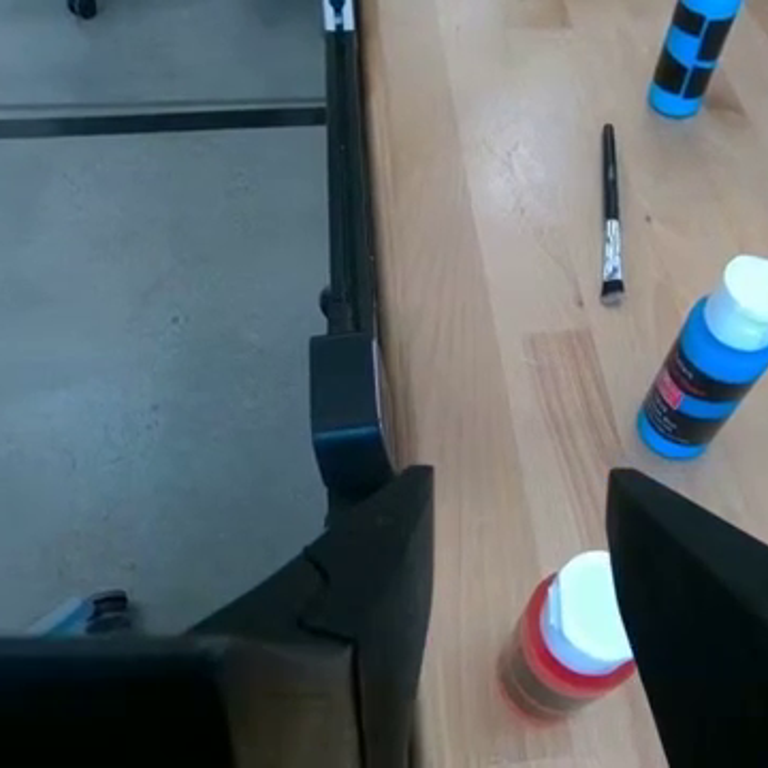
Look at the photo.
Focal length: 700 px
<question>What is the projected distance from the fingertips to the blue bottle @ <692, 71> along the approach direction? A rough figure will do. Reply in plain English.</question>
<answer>Looking down the gripper's axis, the fingertips are behind the blue bottle @ <692, 71> by 35 cm.</answer>
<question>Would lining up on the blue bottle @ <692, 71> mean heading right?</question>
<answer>yes</answer>
